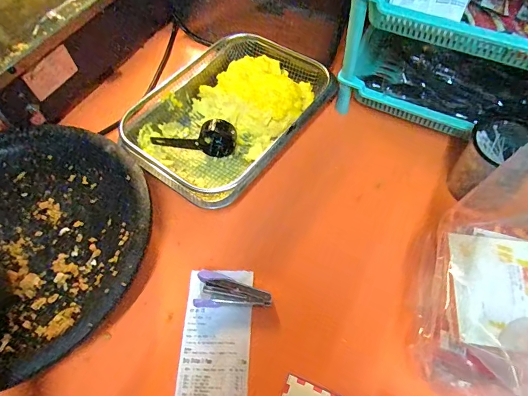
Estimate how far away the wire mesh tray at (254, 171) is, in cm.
58.7
